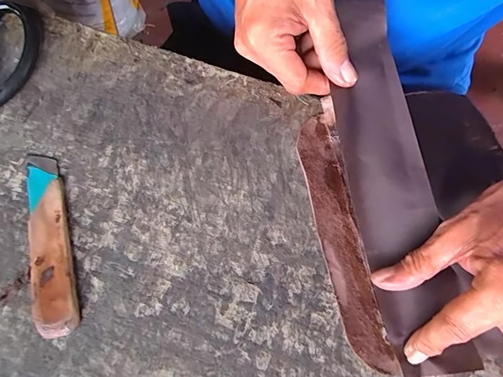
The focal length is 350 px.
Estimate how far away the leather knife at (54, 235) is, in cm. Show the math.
Edge pixels: (34, 153), (58, 337)
Actual size across the line of sight ≈ 13.3 cm
Apparent size = sqrt((58 - 34)^2 + (337 - 153)^2) = 186 px
Depth = focal length * actual size / apparent size = 350 * 13.3 / 186 = 25.0 cm
